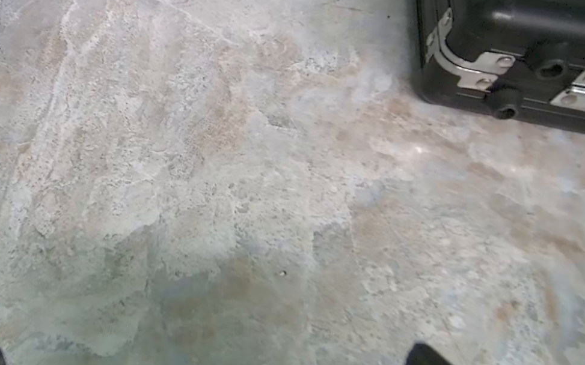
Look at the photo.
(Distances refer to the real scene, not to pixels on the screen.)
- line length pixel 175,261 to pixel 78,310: 4.5 cm
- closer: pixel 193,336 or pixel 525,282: pixel 193,336
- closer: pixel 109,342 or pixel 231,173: pixel 109,342
